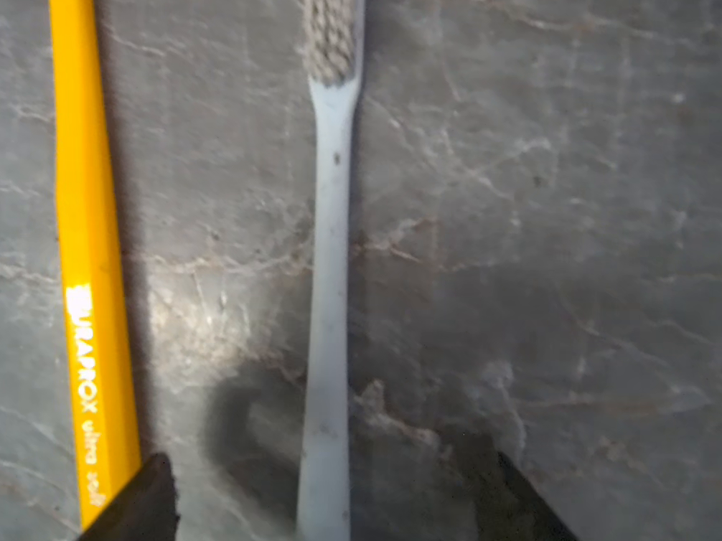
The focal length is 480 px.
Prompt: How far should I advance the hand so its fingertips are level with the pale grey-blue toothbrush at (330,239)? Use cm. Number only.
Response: 1.9

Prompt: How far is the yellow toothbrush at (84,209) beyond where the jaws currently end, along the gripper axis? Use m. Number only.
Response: 0.024

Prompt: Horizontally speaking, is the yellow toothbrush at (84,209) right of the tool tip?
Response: No

